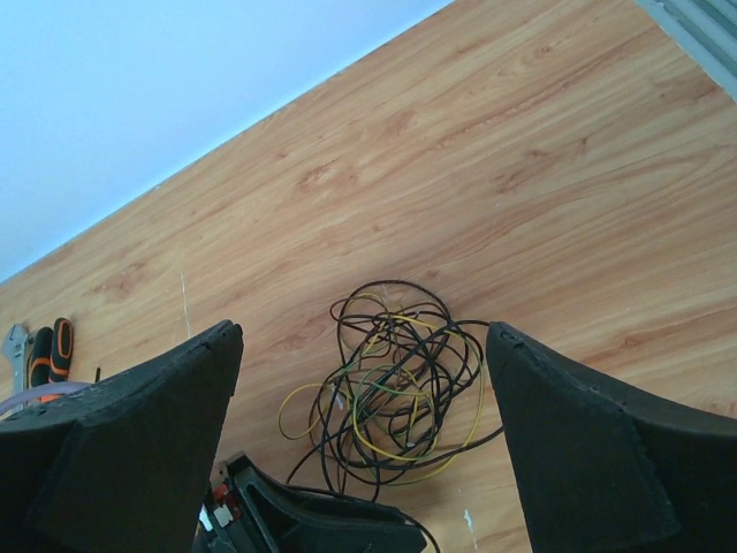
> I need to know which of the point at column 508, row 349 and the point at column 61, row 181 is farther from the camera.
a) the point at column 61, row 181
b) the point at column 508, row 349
a) the point at column 61, row 181
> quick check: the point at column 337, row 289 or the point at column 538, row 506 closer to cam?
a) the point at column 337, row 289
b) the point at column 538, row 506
b) the point at column 538, row 506
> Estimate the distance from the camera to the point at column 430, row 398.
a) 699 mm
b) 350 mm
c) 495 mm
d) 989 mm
b) 350 mm
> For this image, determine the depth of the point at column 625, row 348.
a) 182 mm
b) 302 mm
b) 302 mm
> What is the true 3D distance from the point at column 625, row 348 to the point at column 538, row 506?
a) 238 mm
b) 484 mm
a) 238 mm
